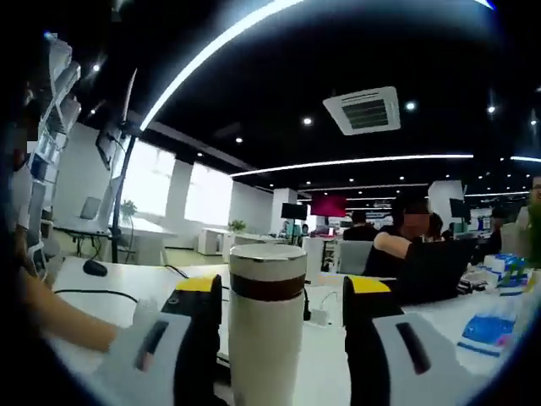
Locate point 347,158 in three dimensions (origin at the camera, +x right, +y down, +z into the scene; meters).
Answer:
(1.676, -0.948, 4.158)

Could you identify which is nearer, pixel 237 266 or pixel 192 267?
pixel 237 266

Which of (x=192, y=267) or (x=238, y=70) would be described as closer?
(x=192, y=267)

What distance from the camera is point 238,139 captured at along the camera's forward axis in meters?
3.943

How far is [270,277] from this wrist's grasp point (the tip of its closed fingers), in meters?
0.028

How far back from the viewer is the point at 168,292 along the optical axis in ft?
1.316

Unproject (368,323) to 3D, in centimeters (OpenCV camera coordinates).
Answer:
(3.7, 5.3, 5.4)

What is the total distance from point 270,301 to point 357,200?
6488 millimetres

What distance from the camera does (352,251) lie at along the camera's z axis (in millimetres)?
1391

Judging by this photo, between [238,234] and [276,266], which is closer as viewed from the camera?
[276,266]

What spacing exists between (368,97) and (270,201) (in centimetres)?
545.0

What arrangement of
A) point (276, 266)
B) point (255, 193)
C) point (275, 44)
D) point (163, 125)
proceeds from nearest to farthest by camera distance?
1. point (276, 266)
2. point (275, 44)
3. point (163, 125)
4. point (255, 193)

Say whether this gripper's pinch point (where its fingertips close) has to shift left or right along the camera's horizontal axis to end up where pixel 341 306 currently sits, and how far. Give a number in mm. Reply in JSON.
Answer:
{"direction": "right", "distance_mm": 183}

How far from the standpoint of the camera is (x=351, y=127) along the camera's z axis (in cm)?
253.4

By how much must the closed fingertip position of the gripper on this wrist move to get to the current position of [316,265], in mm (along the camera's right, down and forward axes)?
(147, 246, 605)

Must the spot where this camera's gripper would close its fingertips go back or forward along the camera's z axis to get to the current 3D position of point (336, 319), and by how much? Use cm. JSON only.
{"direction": "forward", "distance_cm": 25.3}

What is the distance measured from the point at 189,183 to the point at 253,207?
8.219 feet

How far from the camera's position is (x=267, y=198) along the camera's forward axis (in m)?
6.817

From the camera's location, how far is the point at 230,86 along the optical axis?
2.338m

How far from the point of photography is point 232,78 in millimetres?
2156

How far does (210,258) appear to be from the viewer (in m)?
3.885

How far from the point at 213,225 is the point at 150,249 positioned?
322.2 cm

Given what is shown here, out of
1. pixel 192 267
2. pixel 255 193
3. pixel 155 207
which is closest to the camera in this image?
pixel 192 267

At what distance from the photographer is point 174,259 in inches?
122.13

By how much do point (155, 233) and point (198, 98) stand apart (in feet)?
7.730

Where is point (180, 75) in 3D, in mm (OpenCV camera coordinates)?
(-1252, -1514, 1582)

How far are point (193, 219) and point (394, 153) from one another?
217.17 inches
